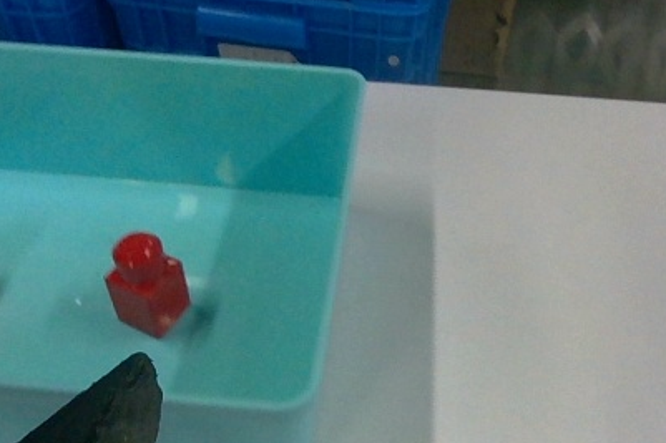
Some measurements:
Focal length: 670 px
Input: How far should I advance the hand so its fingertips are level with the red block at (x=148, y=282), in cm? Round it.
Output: 22 cm
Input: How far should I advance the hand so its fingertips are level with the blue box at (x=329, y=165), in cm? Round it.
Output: 34 cm
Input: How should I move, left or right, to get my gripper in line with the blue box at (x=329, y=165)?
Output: left
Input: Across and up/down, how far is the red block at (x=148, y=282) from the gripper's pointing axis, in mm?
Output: left: 130 mm, then down: 131 mm
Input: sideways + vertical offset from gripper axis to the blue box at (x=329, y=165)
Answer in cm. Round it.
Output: left: 4 cm, then down: 12 cm
